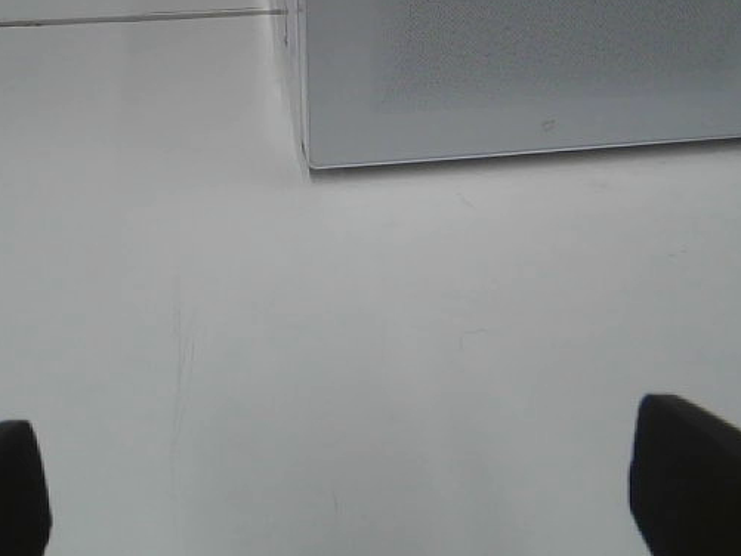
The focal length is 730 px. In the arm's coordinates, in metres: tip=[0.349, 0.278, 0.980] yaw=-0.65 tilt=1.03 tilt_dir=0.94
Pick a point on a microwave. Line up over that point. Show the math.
Microwave: at (426, 58)
Going straight down, the gripper lands: below the image
Error right in the image ≈ 0.052 m
Error up in the image ≈ 0.342 m
Image right, in the arm's axes = (cos(yaw), sin(yaw)) = (cos(-0.65), sin(-0.65)) = (0.796, -0.605)
Image up, in the arm's axes = (-sin(yaw), cos(yaw)) = (0.605, 0.796)
Move = error right × image right + error up × image up = 0.052 × (0.796, -0.605) + 0.342 × (0.605, 0.796) = (0.248, 0.241) m
New position = tip + move = (0.349, 0.278) + (0.248, 0.241) = (0.597, 0.519) m
Length of the move = √(0.248² + 0.241²) = 0.346 m
Lined up before the move (within 0.02 m)? 0.346 ≥ 0.02, so no
